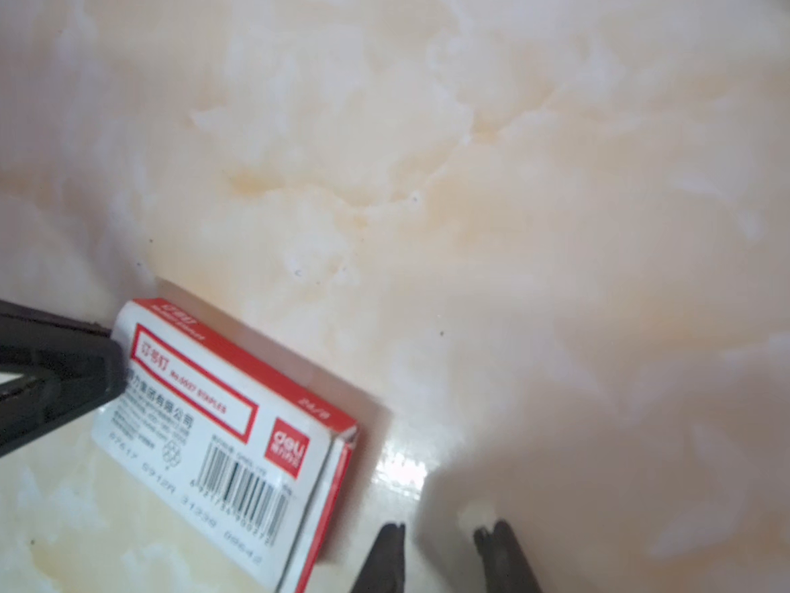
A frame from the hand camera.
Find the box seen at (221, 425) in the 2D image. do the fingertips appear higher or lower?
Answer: Lower.
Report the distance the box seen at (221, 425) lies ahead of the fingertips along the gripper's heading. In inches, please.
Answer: 0.8 in.
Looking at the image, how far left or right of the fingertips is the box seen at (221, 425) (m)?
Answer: 0.051 m left.
